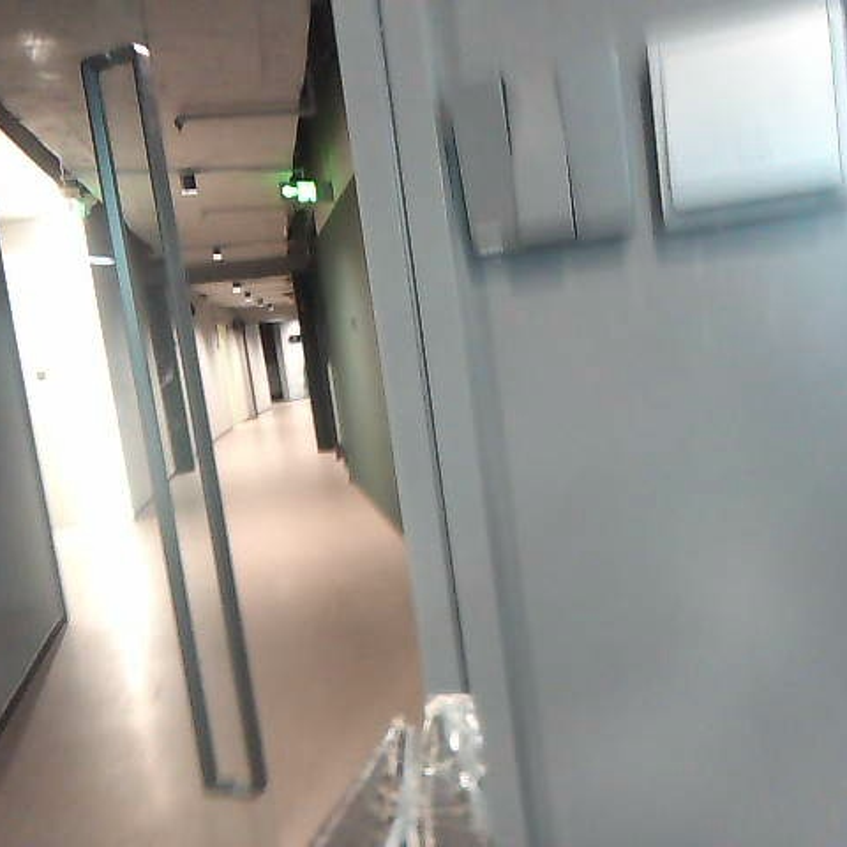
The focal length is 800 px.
Operator: gripper pushed 68 cm where it points... still short of the grey multi-rocker switch plate near (539,161)?
Robot: no
Operator: In the wrist view, how should the gripper be shifted to sit in line with the larger white square plate near (747,113)?
Robot: right: 11.5 cm and up: 1.0 cm
Operator: Check: the grey multi-rocker switch plate near (539,161) lies to the left of the end effector?
Robot: no
Operator: Advance the TCP 10 cm along its approach direction: would it remain short of the larger white square plate near (747,113)?
Robot: yes
